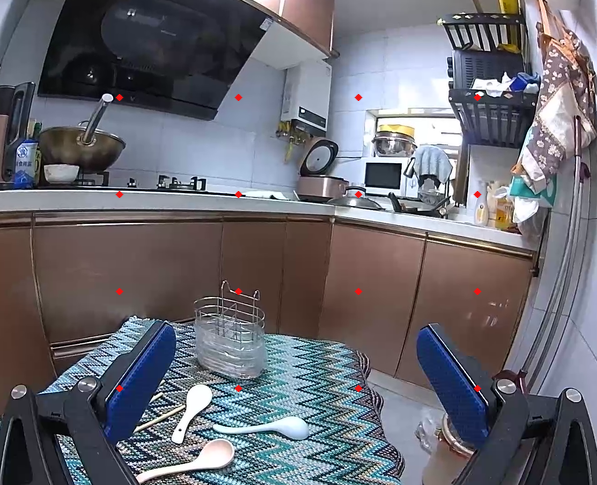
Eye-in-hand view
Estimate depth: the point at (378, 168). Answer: approximately 170.0 cm
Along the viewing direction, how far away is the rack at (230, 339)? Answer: approximately 48.8 cm
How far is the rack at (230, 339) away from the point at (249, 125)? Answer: approximately 136.2 cm
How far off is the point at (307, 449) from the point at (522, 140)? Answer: approximately 155.1 cm
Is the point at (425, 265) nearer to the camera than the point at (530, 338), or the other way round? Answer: the point at (530, 338)
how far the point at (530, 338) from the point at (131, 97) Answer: approximately 170.2 cm
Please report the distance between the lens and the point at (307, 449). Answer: approximately 33.8 cm
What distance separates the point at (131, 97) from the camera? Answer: approximately 93.8 cm
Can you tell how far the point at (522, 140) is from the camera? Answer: approximately 102.9 cm
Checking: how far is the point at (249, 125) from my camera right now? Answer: approximately 153.4 cm
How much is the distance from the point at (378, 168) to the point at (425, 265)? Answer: approximately 86.1 cm
